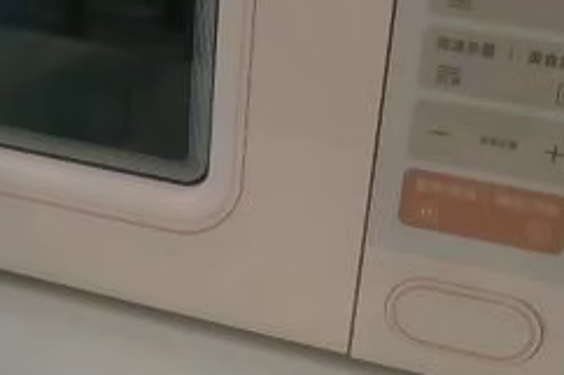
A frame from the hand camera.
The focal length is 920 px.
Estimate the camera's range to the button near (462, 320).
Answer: approx. 0.339 m
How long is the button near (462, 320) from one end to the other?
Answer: approx. 0.056 m
